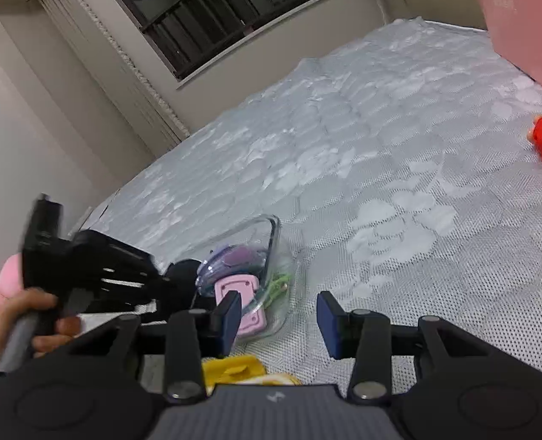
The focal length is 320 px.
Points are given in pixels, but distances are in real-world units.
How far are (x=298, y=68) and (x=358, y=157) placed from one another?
0.91 metres

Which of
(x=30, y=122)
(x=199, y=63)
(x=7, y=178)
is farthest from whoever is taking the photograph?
(x=199, y=63)

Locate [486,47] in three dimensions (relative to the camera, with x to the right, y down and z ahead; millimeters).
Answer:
(442, -359, 466)

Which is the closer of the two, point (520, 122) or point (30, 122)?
point (520, 122)

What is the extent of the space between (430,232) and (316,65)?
3.276 ft

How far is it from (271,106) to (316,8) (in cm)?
132.8

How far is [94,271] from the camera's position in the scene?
0.872 feet

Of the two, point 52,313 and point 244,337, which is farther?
point 244,337

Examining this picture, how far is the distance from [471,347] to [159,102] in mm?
2412

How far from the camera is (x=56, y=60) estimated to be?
1.69 m

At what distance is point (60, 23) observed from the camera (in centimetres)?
168.9

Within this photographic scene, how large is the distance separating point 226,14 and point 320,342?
2.28 metres

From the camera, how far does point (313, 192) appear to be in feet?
1.46

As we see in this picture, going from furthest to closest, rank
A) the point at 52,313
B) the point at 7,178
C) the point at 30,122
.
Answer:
the point at 30,122, the point at 7,178, the point at 52,313

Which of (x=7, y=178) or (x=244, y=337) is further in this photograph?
(x=7, y=178)

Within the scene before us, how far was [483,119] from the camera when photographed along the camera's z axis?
1.094 feet

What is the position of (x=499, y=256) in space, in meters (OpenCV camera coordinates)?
(0.186, 0.029, 0.207)

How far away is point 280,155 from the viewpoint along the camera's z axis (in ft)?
2.01

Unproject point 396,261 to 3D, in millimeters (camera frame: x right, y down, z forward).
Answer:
(115, 38, 274)

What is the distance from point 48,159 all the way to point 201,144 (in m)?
1.11

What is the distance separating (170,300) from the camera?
33.8 cm

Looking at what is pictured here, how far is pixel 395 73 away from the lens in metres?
0.61

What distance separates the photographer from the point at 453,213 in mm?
270
